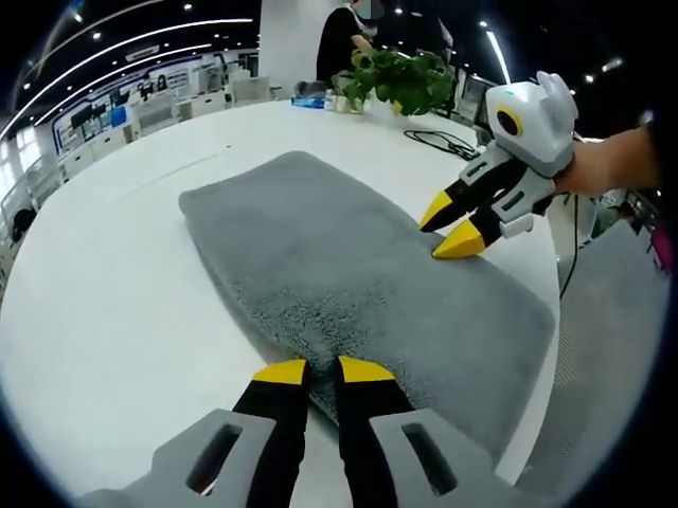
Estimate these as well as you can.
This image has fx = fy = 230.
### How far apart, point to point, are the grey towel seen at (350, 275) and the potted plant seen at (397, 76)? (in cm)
65.5

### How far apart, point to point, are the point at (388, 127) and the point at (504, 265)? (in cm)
57.3

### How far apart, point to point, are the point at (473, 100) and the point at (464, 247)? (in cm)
703.6

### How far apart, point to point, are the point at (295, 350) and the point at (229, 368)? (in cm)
4.6

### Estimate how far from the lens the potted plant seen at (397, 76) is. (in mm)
480

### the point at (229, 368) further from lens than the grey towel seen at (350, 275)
No

